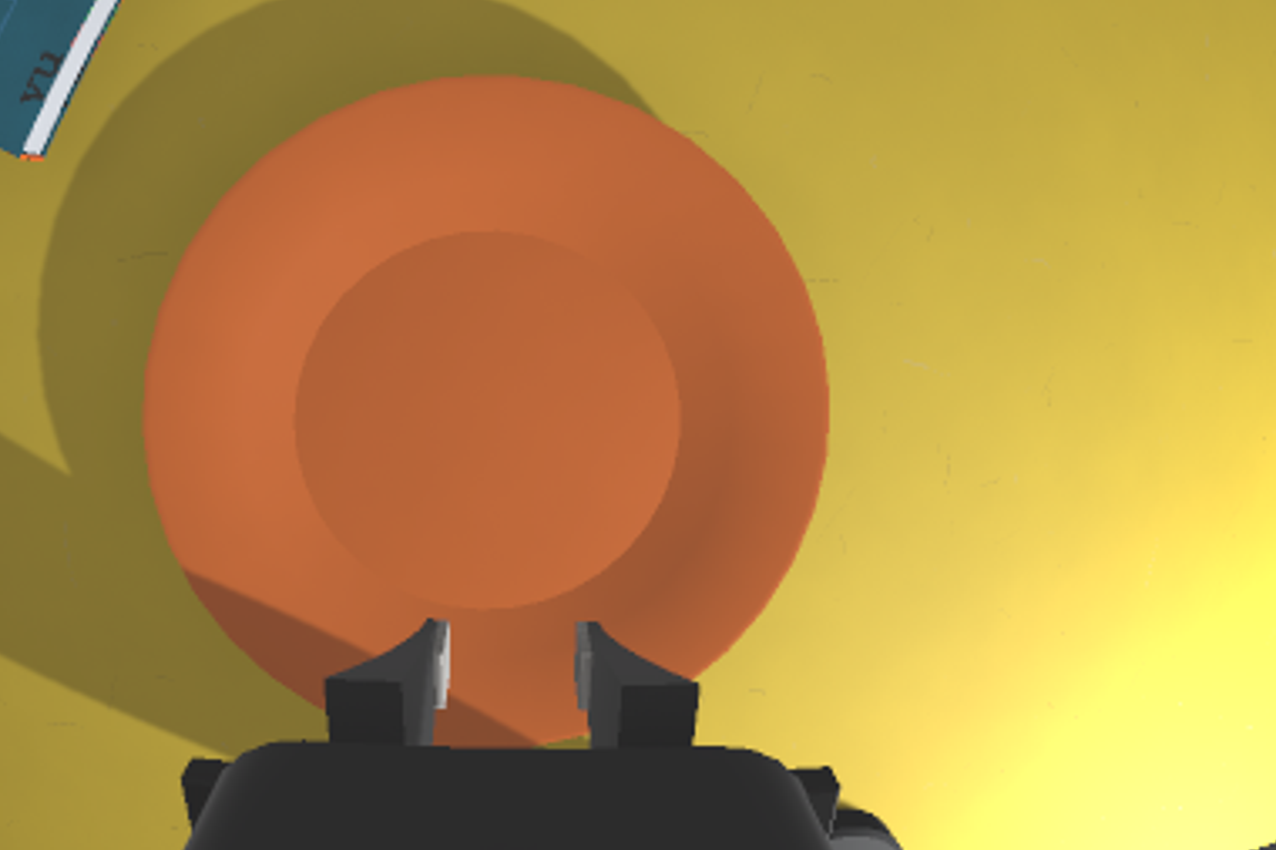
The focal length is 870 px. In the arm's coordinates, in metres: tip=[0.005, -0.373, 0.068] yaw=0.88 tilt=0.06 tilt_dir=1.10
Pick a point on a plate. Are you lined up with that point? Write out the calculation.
Plate: pixel (485, 398)
Spot straight below the gripper: (488, 444)
Offset right in the image: about -0.001 m
Offset up in the image: about 0.017 m
Image right, in the arm's axes = (cos(yaw), sin(yaw)) = (cos(0.88), sin(0.88)) = (0.637, 0.771)
Image up, in the arm's axes = (-sin(yaw), cos(yaw)) = (-0.771, 0.637)
Move = offset right * image right + offset up * image up = -0.001 * (0.637, 0.771) + 0.017 * (-0.771, 0.637) = (-0.014, 0.010) m
Goal = tip + move = (0.005, -0.373) + (-0.014, 0.010) = (-0.009, -0.363) m
Length of the move = sqrt((-0.014)^2 + 0.010^2) = 0.017 m
Lined up (within 0.02 m)? 0.017 < 0.02, so yes
